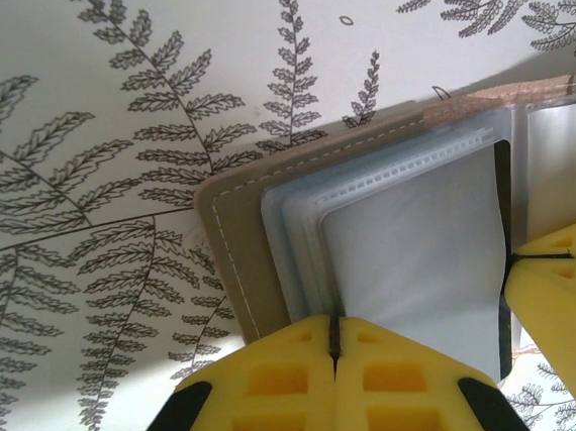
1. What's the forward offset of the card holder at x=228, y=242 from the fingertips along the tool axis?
0.2 inches
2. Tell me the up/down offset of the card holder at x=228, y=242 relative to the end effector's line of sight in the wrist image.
0.9 inches up
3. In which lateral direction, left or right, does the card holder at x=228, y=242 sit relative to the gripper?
Left
